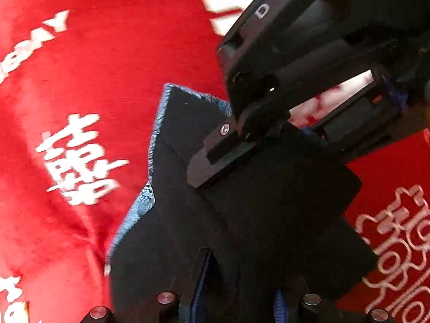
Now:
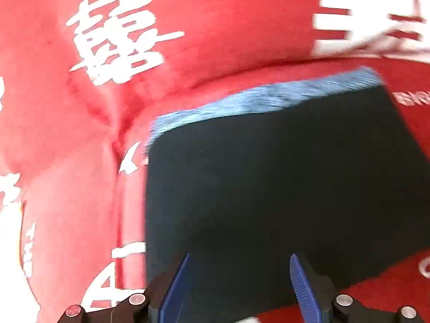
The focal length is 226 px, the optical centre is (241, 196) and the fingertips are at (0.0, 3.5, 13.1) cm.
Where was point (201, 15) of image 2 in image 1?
[136, 144]
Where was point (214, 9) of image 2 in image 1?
[144, 138]
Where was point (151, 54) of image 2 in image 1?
[107, 181]
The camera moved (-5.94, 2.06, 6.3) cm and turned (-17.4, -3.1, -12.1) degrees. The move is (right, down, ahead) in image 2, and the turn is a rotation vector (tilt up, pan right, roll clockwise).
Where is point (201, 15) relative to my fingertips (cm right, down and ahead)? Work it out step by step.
Match in image 1: (136, 144)
Lens distortion: significant, but it mostly cancels in the depth
Corrected for the turn = (136, 144) rotated by (17.4, 3.1, 12.1) degrees = (159, 43)
Disparity in x = 159 - 201 = -42 px
Pixels from centre = 159 - 241 = -82 px
Depth = (focal length × move right - pixels from centre × move ahead) / disparity = (226 × (-5.94) - (-82) × 6.3) / (-42) = (-1342.44 - (-516.6)) / (-42) = -825.84 / (-42) = 19.7 cm
Right of the camera ≈ -4.6 cm
Down from the camera ≈ -20.9 cm
Offset = (right, down, depth) - fingertips = (-4.6, -20.9, 19.7) - (0.0, 3.5, 13.1) = (-4.6, -24.4, 6.6) cm
If I closed now, would that point be between the fingertips? no
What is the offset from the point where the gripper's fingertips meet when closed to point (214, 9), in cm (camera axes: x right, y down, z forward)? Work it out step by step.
Match in image 1: (144, 138)
Lens distortion: significant, but it mostly cancels in the depth
Corrected for the turn = (144, 138) rotated by (17.4, 3.1, 12.1) degrees = (169, 37)
Disparity in x = 169 - 214 = -45 px
Pixels from centre = 169 - 241 = -72 px
Depth = (focal length × move right - pixels from centre × move ahead) / disparity = (226 × (-5.94) - (-72) × 6.3) / (-45) = (-1342.44 - (-453.6)) / (-45) = -888.84 / (-45) = 19.8 cm
Right of the camera ≈ -3.2 cm
Down from the camera ≈ -22.0 cm
Offset = (right, down, depth) - fingertips = (-3.2, -22.0, 19.8) - (0.0, 3.5, 13.1) = (-3.2, -25.5, 6.7) cm
If I closed now, would that point be between the fingertips? no
